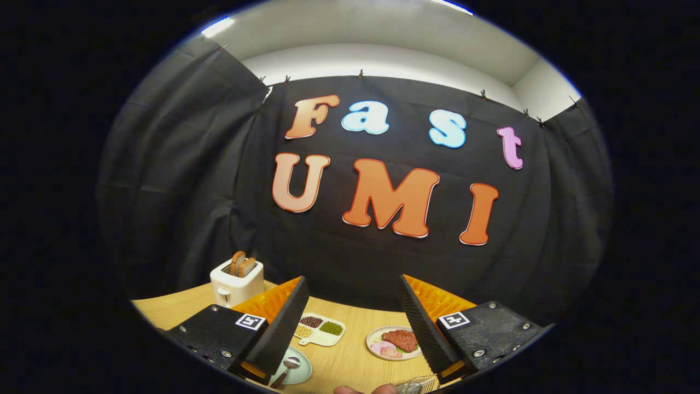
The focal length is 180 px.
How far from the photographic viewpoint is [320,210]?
837 millimetres

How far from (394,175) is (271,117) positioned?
0.889 metres

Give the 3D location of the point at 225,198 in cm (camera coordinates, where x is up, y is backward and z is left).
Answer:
(3.7, -84.6, 75.4)

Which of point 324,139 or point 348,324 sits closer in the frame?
point 348,324

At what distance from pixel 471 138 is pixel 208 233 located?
4.978 ft

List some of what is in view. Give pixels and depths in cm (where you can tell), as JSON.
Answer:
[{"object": "white toaster", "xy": [237, 282], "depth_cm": 37.6}, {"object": "wire cutlery holder", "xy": [418, 384]}, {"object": "table", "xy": [350, 356]}, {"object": "pale green plate", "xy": [299, 371]}]

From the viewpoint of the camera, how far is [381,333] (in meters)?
0.445

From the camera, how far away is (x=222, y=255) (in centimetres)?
82.3

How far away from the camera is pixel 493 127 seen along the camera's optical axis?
2.234ft

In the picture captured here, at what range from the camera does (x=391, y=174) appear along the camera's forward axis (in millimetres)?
776

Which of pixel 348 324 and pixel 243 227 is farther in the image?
pixel 243 227

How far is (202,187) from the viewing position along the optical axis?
72.3cm

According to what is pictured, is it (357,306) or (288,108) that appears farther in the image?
(288,108)

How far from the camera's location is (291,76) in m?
1.032

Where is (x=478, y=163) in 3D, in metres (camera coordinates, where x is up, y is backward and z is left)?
(0.224, -0.694, -0.595)

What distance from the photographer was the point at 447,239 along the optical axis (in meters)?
0.712

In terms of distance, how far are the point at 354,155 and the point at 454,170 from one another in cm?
47.7

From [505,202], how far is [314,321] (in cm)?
101.5
